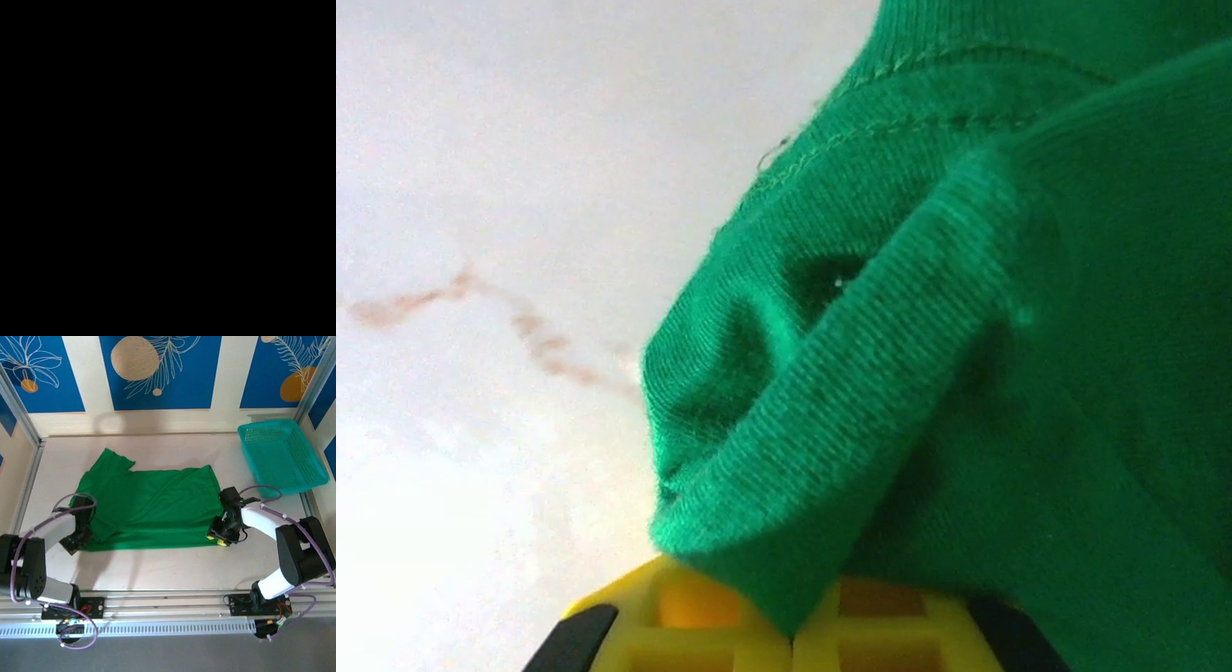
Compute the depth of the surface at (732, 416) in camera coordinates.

About 7.5cm.

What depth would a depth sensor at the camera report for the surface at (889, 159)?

Its depth is about 6.8cm.

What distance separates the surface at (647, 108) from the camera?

The depth is 9.0cm.

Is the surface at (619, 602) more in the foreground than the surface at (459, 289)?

Yes

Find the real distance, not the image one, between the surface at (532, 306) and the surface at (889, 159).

Close to 6.8cm.

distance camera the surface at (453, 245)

10.0cm from the camera.

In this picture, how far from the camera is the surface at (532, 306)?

It's 9.9cm away.

